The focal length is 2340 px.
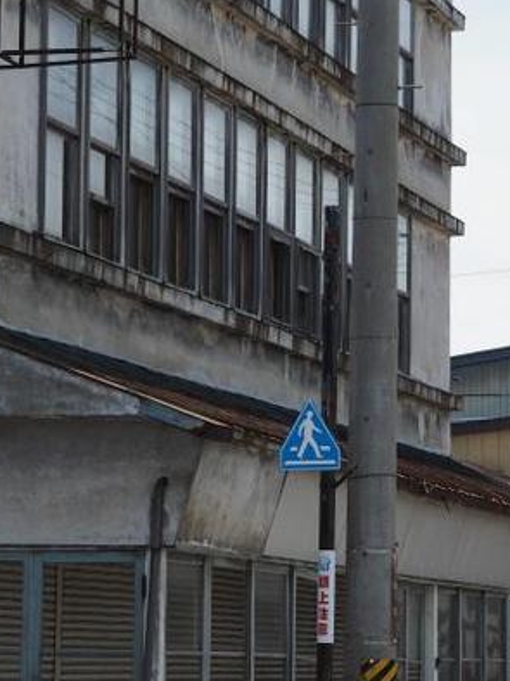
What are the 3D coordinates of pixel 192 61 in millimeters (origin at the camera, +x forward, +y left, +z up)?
(24609, 651, 2922)

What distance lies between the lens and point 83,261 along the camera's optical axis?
2204cm

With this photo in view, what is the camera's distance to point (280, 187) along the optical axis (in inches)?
1080

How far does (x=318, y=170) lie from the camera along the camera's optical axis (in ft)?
93.5

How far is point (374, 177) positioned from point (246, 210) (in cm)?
709

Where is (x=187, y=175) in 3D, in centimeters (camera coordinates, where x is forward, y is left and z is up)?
(2496, 72, 175)

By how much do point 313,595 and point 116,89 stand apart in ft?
19.8

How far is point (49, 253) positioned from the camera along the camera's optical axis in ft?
70.3

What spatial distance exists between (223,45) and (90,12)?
3.40 metres

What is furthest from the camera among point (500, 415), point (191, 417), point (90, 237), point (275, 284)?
point (500, 415)

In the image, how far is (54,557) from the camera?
783 inches

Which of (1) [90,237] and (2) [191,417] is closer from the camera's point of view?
(2) [191,417]

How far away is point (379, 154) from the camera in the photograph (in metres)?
19.6

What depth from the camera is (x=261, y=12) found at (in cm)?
2663

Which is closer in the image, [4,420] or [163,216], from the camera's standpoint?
[4,420]

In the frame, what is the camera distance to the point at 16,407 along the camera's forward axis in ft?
62.6

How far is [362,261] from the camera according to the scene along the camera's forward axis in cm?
1939

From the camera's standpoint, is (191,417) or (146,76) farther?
(146,76)

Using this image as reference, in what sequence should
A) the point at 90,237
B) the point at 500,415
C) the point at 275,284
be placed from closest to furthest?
1. the point at 90,237
2. the point at 275,284
3. the point at 500,415

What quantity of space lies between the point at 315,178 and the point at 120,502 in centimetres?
961

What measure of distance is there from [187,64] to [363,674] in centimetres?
807

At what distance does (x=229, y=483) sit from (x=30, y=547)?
179 centimetres

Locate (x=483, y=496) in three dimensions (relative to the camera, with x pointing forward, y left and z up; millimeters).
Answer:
(27877, -2722, -1866)
